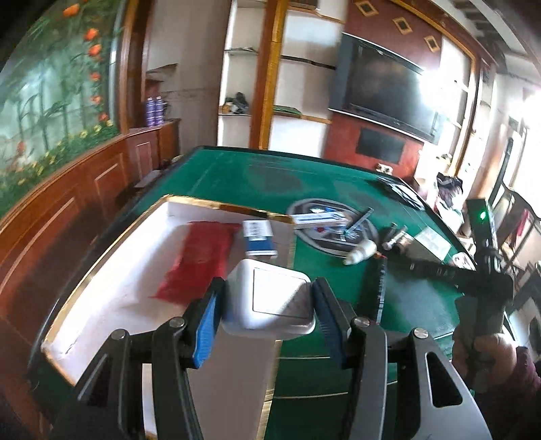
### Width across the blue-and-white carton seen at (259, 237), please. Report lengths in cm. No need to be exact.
4 cm

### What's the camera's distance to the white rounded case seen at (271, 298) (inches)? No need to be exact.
4 in

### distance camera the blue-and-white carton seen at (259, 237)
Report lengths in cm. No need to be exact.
28 cm

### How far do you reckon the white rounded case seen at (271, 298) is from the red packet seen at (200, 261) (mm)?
179 mm

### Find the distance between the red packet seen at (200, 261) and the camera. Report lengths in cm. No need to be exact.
25 cm

